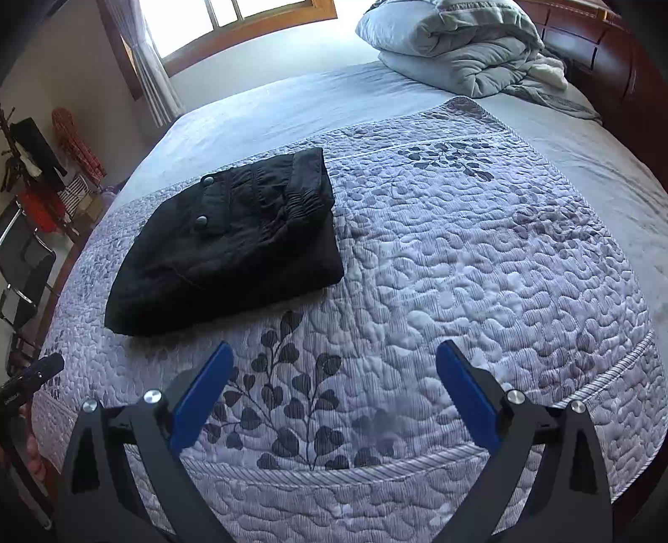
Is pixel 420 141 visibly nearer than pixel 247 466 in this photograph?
No

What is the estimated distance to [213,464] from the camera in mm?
185

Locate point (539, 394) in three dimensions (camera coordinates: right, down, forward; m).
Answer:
(0.191, 0.114, 0.161)

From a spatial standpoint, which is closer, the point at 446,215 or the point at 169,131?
the point at 446,215

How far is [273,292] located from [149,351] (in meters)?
0.207

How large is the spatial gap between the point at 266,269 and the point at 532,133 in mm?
643

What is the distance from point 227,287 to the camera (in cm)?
23.5

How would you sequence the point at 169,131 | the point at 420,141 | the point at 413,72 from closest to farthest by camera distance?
the point at 420,141, the point at 413,72, the point at 169,131

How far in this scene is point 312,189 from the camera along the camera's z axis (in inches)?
9.67

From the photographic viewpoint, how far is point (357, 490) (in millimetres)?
159

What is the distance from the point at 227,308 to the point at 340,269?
5.06 inches

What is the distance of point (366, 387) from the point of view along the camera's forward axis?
20.8 centimetres

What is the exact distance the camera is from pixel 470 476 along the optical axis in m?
0.145

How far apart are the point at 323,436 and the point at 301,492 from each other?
61 millimetres

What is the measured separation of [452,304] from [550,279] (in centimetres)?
13.2

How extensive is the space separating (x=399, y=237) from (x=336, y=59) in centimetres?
178.9

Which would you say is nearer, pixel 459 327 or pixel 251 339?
pixel 459 327

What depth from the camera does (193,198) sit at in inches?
12.52

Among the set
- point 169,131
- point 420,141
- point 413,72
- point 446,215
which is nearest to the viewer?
point 446,215

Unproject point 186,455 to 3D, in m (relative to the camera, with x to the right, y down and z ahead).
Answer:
(-0.160, 0.198, 0.191)

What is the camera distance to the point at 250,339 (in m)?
0.260

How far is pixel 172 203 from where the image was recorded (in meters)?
0.332

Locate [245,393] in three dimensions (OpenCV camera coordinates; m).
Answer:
(-0.088, 0.120, 0.224)
